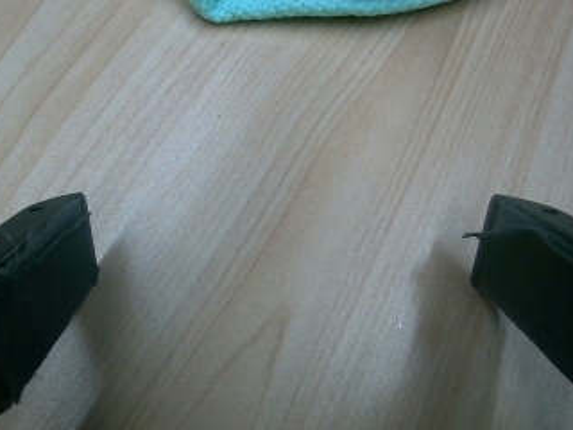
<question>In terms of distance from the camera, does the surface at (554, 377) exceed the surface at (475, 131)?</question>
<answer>No</answer>
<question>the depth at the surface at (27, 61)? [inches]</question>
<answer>4.6 inches</answer>
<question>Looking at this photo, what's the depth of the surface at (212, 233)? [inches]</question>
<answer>3.9 inches</answer>
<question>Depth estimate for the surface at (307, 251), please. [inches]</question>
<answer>3.9 inches</answer>
